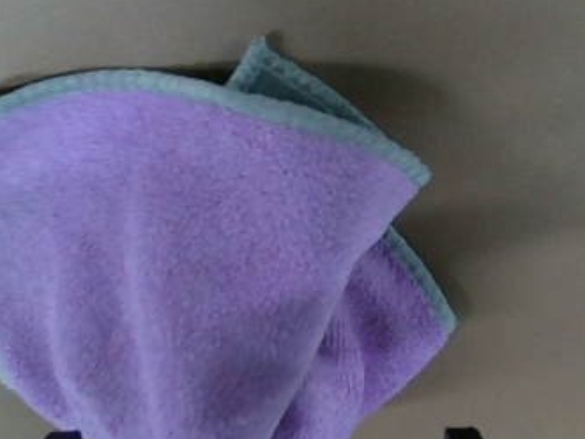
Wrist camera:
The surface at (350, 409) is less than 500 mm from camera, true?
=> Yes.
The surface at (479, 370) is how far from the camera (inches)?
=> 9.2 in.
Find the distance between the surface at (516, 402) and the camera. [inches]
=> 9.4 in.
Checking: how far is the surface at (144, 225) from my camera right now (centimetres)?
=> 19.5 cm.
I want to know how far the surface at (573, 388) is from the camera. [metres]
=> 0.230 m.
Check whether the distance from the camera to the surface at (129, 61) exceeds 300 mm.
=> No.
